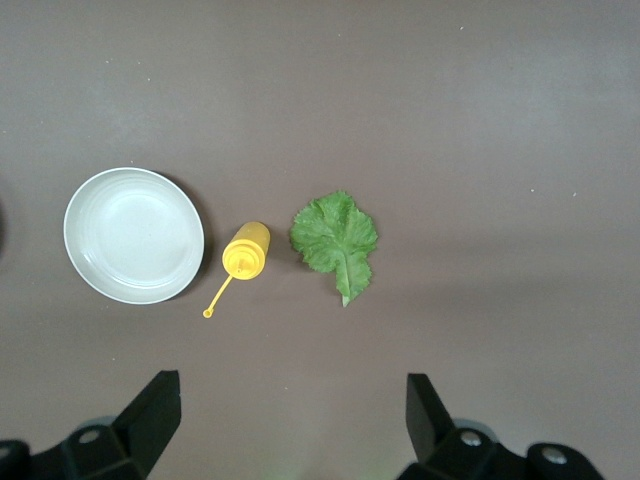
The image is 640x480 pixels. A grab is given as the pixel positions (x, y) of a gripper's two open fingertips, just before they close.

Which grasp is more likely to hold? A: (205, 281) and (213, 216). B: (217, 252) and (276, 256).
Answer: B

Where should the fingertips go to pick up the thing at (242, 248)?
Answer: [[223, 237], [270, 271]]

